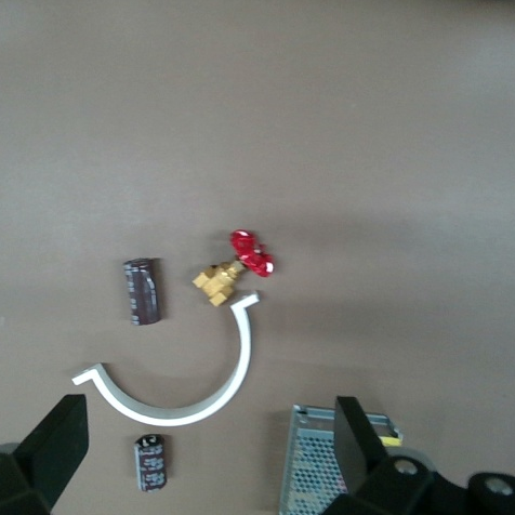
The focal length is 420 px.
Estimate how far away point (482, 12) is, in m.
0.40
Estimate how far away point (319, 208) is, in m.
0.41
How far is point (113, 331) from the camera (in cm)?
42.8
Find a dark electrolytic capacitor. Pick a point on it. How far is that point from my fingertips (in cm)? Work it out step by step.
Where the fingertips would meet: pixel (210, 418), depth ≈ 16.4 cm
Dark electrolytic capacitor: pixel (142, 291), depth ≈ 39.9 cm
Forward = object depth - fingertip depth = 39.9 - 16.4 = 23.5 cm
Right of the fingertips ≈ -8.0 cm
Down from the fingertips ≈ -3.2 cm
Straight-line distance = √(forward² + right² + down²) = √(23.5² + (-8.0)² + (-3.2)²) = 25.0 cm
